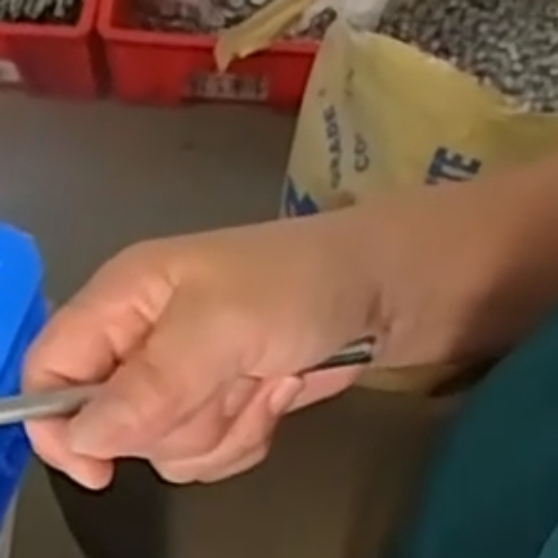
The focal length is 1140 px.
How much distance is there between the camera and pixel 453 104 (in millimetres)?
803

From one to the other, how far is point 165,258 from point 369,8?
510 mm

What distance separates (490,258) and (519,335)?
0.039 m

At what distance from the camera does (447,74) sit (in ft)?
2.585

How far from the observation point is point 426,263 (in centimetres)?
38.7

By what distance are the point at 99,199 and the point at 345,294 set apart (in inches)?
43.50

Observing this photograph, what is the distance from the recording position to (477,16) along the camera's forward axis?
1097 mm

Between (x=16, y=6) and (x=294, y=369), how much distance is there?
1.093m

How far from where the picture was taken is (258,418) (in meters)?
0.362

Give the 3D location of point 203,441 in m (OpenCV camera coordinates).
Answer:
(-0.023, 0.050, 0.354)

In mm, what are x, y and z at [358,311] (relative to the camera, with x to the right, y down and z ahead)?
(26, 10, 367)

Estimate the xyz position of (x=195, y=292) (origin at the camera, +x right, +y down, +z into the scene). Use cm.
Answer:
(-2.5, 0.4, 34.5)

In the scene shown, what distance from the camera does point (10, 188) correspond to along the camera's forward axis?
1420 mm

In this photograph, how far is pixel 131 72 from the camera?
4.552 feet

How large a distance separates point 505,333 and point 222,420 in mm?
130

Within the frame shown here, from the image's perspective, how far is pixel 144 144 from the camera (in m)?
1.412

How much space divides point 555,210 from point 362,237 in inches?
3.69

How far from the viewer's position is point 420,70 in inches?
31.21
